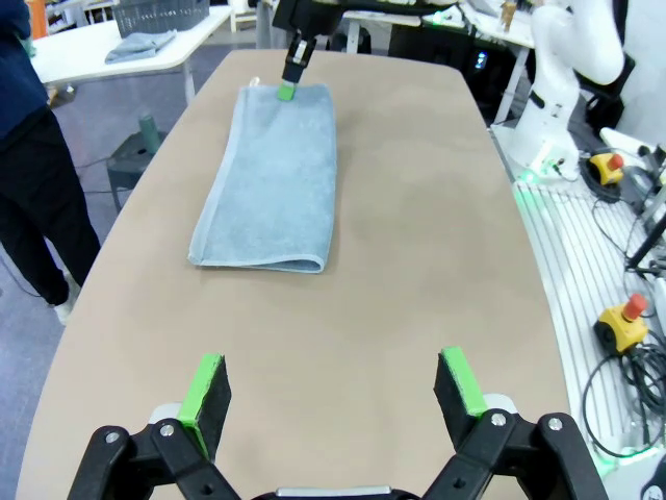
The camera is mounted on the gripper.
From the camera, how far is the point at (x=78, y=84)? Its depth is about 2.568 m.
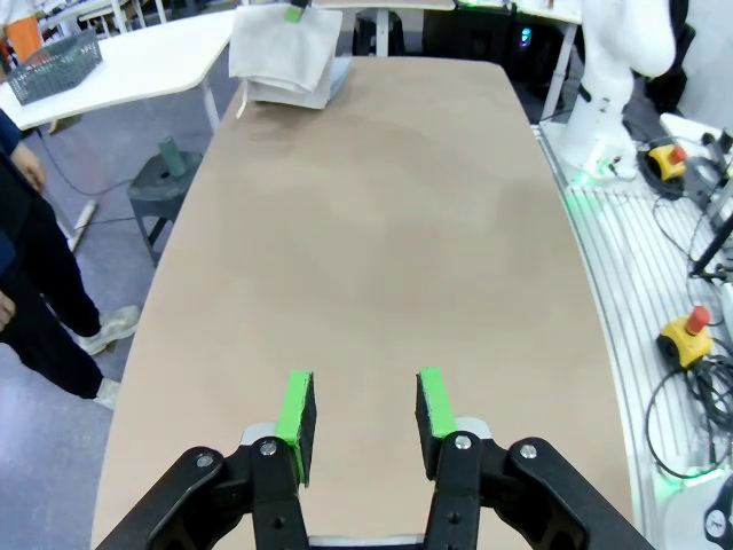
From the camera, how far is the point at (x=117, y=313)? Its depth is about 1.400 m.
